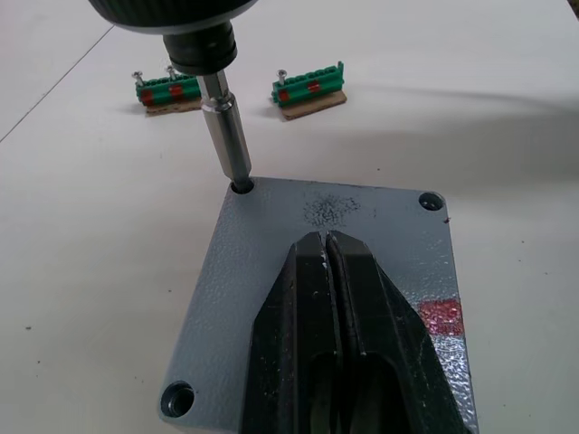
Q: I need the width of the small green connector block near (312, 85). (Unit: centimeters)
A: 1.5 cm.
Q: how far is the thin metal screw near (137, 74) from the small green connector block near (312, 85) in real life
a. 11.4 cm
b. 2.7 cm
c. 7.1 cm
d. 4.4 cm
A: a.
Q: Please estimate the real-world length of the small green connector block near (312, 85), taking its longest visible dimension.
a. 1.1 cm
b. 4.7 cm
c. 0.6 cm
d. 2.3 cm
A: b.
